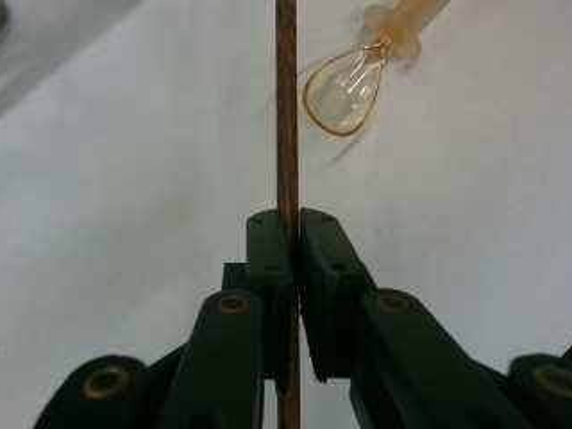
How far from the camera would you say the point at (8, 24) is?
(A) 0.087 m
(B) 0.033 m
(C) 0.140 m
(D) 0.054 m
C
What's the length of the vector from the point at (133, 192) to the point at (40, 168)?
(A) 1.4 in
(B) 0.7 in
A
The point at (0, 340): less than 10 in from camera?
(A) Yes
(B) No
A
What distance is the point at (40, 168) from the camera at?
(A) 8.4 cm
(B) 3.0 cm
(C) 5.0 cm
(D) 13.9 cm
D
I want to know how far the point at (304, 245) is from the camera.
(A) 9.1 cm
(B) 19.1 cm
A
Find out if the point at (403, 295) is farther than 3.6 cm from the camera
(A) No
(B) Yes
B
